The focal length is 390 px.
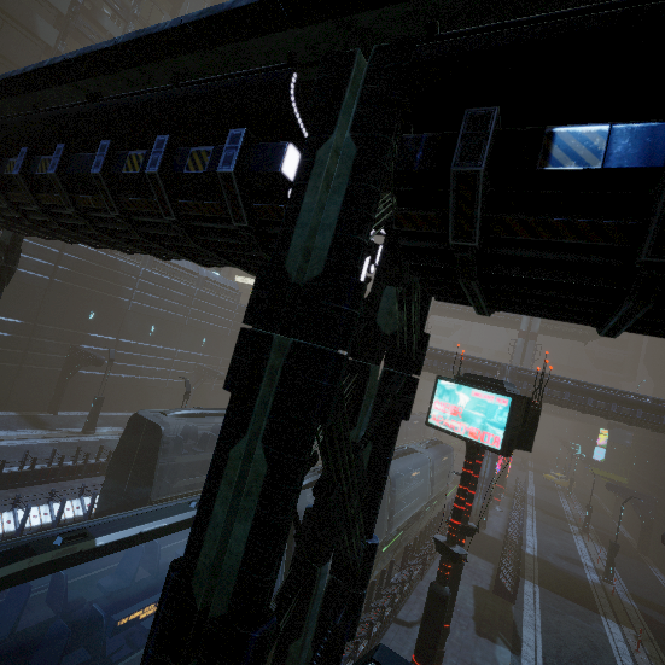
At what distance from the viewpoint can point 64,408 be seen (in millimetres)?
27807

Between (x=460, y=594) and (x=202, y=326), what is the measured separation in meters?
29.2

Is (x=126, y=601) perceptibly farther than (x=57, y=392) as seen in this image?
No

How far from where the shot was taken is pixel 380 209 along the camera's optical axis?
558 cm

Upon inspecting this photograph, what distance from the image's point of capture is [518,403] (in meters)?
9.60

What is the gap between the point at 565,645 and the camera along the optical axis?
17.5m

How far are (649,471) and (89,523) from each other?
47.9 metres

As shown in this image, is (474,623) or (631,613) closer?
(474,623)

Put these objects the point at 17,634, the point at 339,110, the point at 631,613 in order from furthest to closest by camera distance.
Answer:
the point at 631,613, the point at 17,634, the point at 339,110

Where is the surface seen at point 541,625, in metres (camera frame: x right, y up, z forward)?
(9.32, -13.10, 18.45)

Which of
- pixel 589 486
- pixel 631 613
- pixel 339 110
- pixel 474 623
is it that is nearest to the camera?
pixel 339 110

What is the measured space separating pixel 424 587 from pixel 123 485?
14105 millimetres

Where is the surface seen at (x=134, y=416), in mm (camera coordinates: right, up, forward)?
(-7912, -3322, 15216)

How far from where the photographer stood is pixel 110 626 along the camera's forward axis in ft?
19.0

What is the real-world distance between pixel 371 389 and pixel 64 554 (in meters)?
5.24

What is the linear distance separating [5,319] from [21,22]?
23530 mm

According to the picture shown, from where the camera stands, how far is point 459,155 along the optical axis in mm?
3028

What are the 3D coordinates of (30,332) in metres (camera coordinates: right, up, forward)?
(-19.90, 0.05, 24.59)

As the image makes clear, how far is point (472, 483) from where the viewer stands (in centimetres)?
1296

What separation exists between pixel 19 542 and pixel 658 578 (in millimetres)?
39786

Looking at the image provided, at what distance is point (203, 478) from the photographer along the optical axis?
16697mm

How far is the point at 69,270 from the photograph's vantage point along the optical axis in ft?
84.4

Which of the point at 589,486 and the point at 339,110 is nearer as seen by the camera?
the point at 339,110
